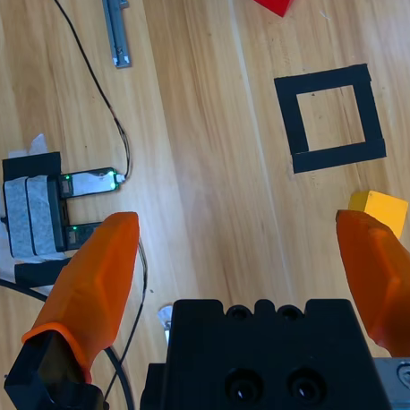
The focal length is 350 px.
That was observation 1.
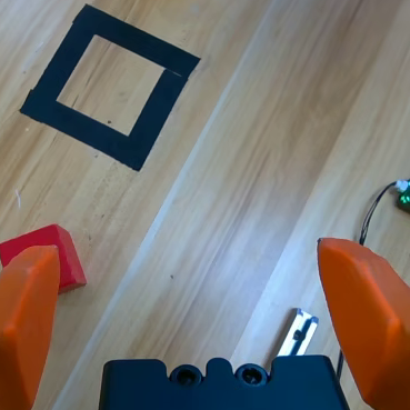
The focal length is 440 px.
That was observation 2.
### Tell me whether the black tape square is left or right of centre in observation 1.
right

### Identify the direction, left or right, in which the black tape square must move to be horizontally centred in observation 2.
right

